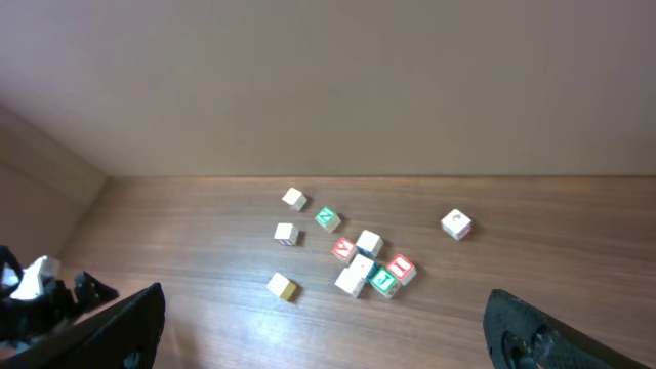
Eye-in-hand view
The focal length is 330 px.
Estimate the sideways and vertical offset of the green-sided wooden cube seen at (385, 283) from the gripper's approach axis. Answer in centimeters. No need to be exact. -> 9 centimeters to the right, then 26 centimeters down
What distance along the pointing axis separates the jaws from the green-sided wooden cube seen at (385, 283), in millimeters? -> About 312 millimeters
